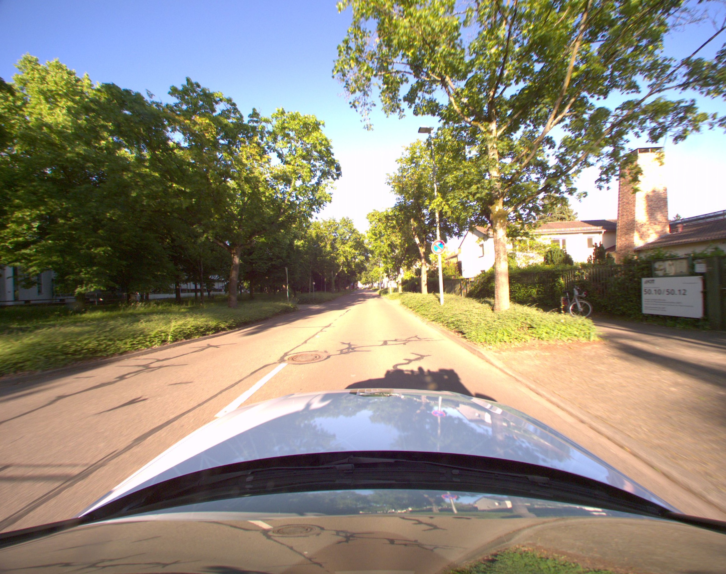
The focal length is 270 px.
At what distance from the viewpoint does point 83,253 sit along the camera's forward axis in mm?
14651

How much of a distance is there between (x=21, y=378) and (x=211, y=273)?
24175 mm

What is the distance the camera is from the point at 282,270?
105ft

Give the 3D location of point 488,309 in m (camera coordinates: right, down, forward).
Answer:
(3.80, 0.74, 8.57)

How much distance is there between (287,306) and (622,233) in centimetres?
3213

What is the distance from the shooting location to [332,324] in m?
11.3

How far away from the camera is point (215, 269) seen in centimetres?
2804

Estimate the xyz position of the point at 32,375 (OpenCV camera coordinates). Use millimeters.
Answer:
(-7375, 1950, 5966)

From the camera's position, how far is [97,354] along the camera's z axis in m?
7.44

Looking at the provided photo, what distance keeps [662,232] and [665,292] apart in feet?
88.9

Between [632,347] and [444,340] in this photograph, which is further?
[444,340]

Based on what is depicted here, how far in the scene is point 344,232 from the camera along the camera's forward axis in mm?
49151

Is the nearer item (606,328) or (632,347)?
(632,347)

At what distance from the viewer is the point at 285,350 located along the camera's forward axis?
22.6ft

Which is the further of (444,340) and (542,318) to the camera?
(444,340)

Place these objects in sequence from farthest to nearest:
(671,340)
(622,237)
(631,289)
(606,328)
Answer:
(622,237) → (631,289) → (606,328) → (671,340)

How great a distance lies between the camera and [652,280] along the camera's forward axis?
24.4 feet

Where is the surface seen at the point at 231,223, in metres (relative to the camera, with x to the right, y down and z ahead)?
(-6.69, -2.99, 13.31)

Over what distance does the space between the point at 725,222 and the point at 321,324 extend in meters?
32.4

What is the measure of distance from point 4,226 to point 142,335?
55.6 feet

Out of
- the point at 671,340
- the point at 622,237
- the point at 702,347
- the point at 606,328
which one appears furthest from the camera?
the point at 622,237

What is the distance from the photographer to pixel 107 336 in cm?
757

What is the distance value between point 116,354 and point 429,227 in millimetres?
15404
